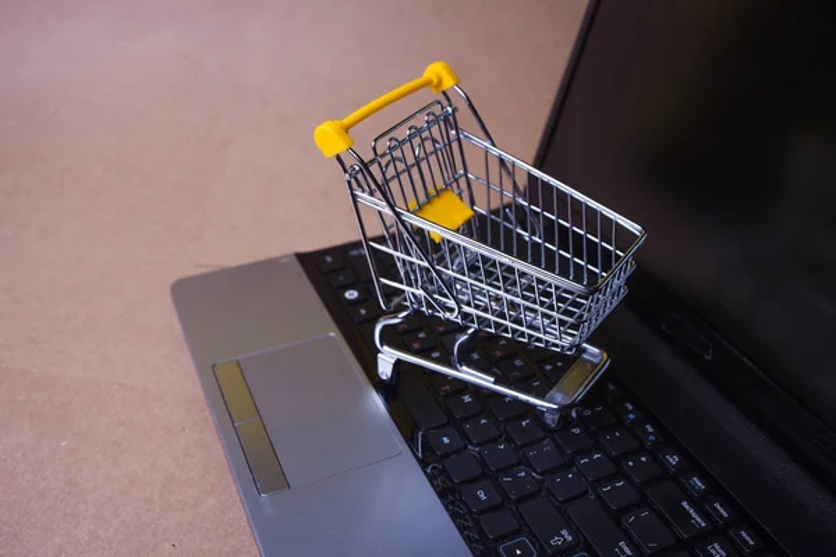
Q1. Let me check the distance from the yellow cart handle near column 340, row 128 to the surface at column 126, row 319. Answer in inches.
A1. I'd say 7.7 in.

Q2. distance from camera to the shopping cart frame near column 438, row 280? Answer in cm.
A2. The camera is 58.9 cm from the shopping cart frame near column 438, row 280.

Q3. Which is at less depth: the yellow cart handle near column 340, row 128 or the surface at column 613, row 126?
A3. The yellow cart handle near column 340, row 128, I think.

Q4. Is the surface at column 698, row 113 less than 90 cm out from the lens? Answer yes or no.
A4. yes

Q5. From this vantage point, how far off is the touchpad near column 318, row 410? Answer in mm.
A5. Close to 615 mm.

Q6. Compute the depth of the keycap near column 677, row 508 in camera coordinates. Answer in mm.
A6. Looks like 571 mm.

